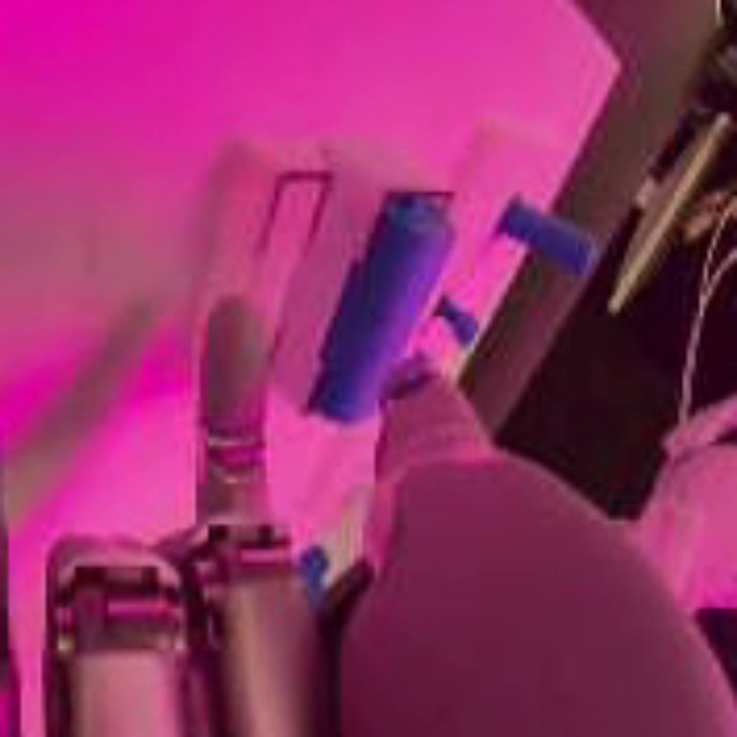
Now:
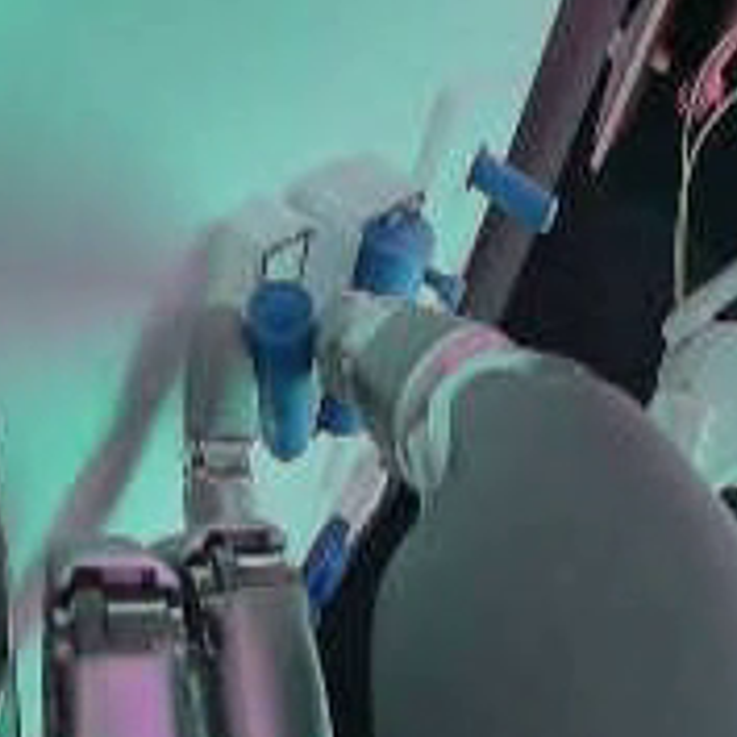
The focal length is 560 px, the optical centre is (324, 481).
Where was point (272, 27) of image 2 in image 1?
out of view
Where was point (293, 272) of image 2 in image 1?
[308, 215]
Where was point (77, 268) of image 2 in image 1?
[99, 100]
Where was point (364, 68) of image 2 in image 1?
[410, 52]
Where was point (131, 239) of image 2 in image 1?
[157, 100]
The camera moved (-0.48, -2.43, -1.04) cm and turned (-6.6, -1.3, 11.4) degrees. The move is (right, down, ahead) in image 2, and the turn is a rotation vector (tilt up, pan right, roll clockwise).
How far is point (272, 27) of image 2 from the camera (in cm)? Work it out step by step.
Match in image 1: out of view, so can't triangulate
Estimated depth ≈ 10.0 cm
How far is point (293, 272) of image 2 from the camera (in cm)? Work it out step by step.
Match in image 1: (308, 215)
Lens distortion: too large to triangulate
Estimated depth ≈ 12.9 cm
